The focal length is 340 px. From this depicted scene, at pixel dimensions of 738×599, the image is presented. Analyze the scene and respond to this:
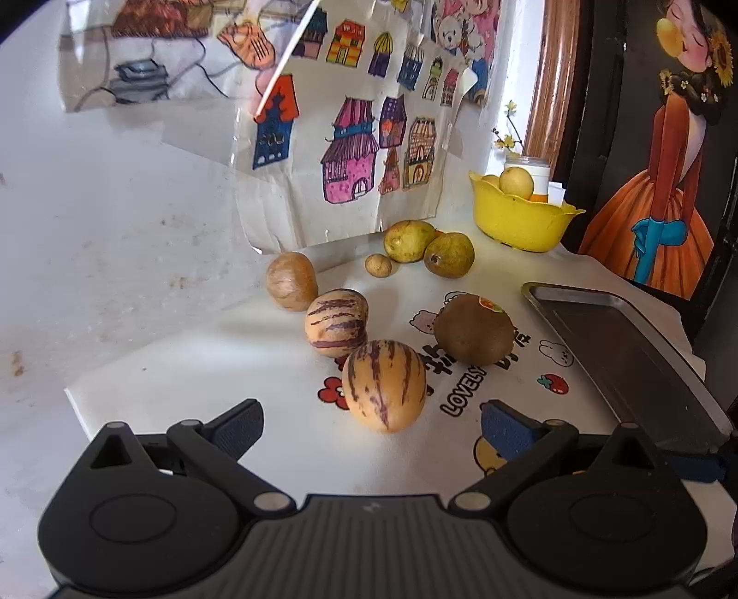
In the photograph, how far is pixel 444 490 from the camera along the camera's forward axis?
168 millimetres

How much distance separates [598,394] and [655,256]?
0.911m

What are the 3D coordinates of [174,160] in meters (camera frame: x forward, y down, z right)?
(0.187, -0.108, -0.135)

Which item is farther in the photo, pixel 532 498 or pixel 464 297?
pixel 464 297

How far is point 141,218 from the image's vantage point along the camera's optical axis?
18.8 centimetres

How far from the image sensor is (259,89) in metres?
0.207

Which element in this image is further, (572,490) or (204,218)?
(204,218)

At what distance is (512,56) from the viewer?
0.503 metres

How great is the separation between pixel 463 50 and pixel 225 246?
451 mm

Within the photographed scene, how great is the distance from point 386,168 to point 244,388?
28.5 centimetres

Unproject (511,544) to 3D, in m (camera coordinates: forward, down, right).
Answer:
(0.047, 0.039, 0.025)

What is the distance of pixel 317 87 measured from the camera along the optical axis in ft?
0.793

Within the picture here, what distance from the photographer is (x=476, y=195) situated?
0.545m

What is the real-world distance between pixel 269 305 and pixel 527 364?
9.21 inches

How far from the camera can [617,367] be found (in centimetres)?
28.8

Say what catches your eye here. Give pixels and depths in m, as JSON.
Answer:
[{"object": "yellow bowl", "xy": [521, 221], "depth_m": 0.489}, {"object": "small nut-like fruit", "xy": [378, 265], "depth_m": 0.363}, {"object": "brown round fruit", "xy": [292, 281], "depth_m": 0.268}, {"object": "striped melon", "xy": [384, 385], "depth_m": 0.173}, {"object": "kiwi", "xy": [474, 328], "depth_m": 0.243}]

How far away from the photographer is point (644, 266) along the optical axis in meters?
0.808

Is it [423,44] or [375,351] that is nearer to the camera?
[375,351]
